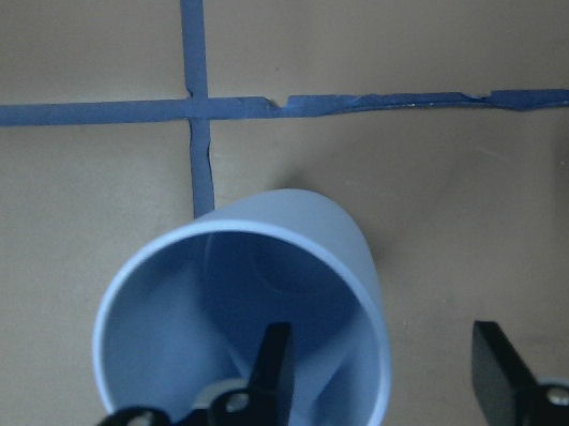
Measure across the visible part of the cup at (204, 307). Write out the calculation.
Actual size: about 7.5 cm
Edges: (99, 307), (382, 307)
Apparent size = 382 - 99 = 283 px
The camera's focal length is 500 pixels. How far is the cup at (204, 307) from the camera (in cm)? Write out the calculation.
Distance = focal length * actual size / apparent size = 500 * 7.5 / 283 = 13.3 cm
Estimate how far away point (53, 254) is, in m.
0.24
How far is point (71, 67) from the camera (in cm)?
22.3
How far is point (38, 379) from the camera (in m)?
0.25
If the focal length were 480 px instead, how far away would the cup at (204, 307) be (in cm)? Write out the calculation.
Distance = focal length * actual size / apparent size = 480 * 7.5 / 283 = 12.7 cm
